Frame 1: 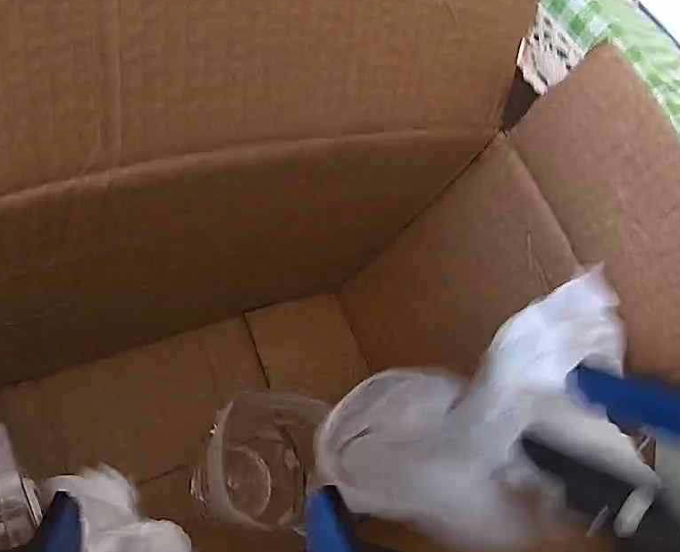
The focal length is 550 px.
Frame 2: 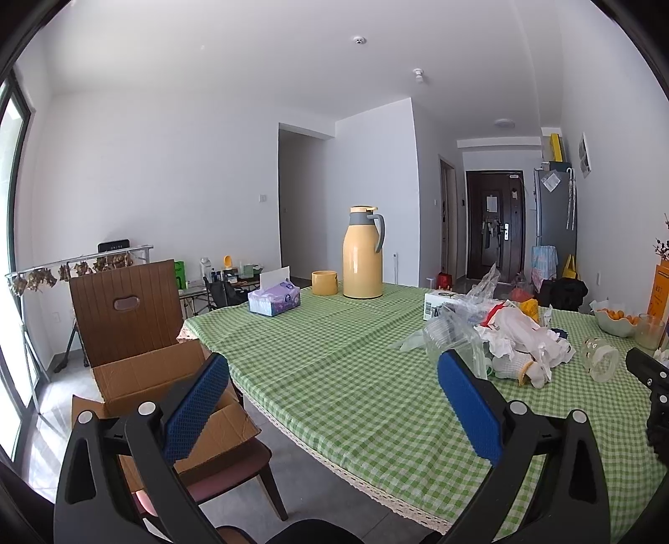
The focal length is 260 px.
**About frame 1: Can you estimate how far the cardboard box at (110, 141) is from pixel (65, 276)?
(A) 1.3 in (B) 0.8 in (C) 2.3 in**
(C) 2.3 in

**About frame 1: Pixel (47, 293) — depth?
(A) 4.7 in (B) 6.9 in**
(B) 6.9 in

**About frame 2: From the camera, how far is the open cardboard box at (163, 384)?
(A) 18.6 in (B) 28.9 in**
(A) 18.6 in

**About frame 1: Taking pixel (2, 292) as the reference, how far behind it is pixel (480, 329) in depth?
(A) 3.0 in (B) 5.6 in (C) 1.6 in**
(B) 5.6 in

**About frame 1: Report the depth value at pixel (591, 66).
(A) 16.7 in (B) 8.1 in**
(B) 8.1 in

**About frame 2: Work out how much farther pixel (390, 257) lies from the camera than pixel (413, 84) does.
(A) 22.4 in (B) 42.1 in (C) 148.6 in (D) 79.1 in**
(B) 42.1 in

